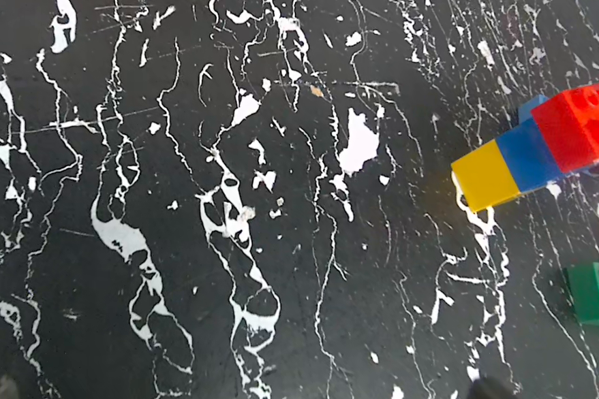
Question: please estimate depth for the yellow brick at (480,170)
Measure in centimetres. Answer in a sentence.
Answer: Seen from the camera, the yellow brick at (480,170) lies at a depth of 27.6 centimetres.

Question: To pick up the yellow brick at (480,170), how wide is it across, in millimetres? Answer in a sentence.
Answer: The yellow brick at (480,170) measures 31 millimetres across.

